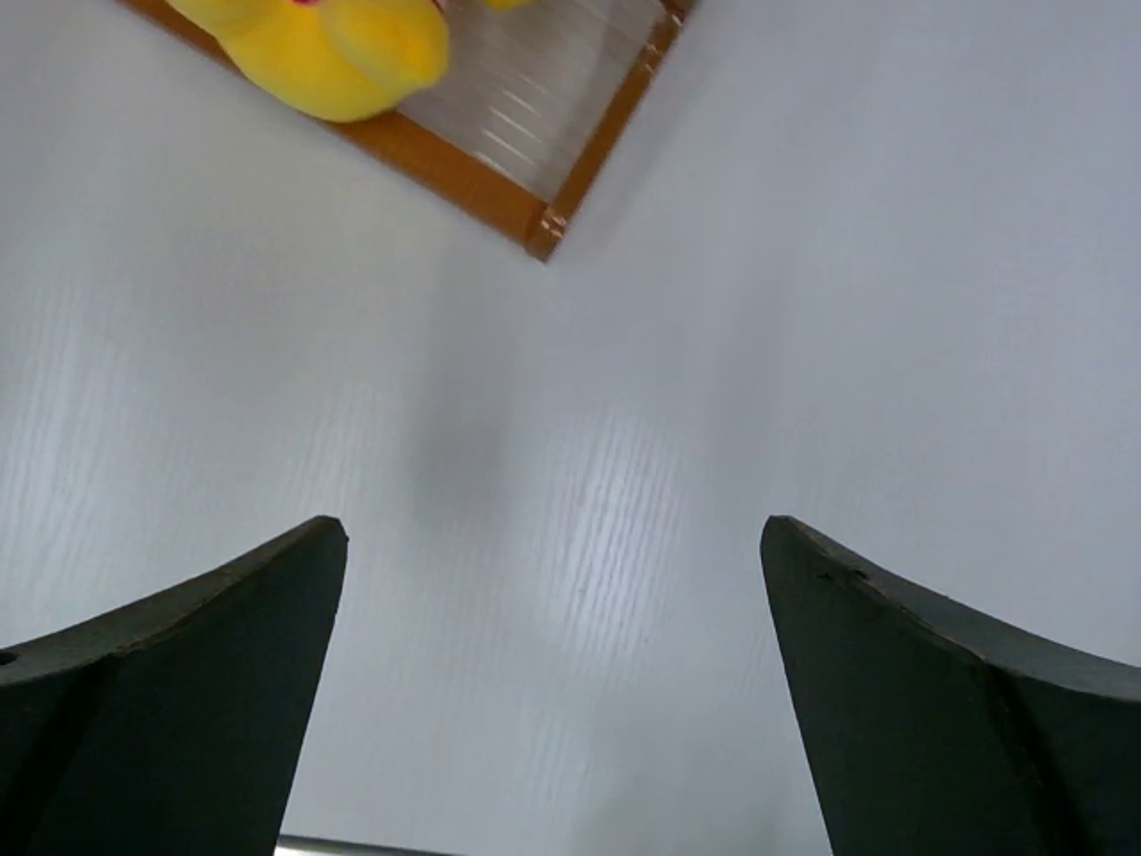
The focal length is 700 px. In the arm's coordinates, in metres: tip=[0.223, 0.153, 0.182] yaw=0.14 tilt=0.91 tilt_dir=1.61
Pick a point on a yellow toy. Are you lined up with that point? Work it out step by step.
Yellow toy: at (343, 61)
Where the gripper would land if lowered straight down: (504, 488)
Error right in the picture ≈ -0.061 m
Error up in the picture ≈ 0.144 m
Picture right, in the arm's axes = (cos(yaw), sin(yaw)) = (cos(0.14), sin(0.14)) = (0.990, 0.140)
Picture up, in the arm's axes = (-sin(yaw), cos(yaw)) = (-0.140, 0.990)
Move = error right * picture right + error up * picture up = -0.061 * (0.990, 0.140) + 0.144 * (-0.140, 0.990) = (-0.081, 0.134) m
New position = tip + move = (0.223, 0.153) + (-0.081, 0.134) = (0.142, 0.287) m
Distance to move = sqrt((-0.081)^2 + 0.134^2) = 0.157 m
Lined up (within 0.02 m)? 0.157 >= 0.02, so no
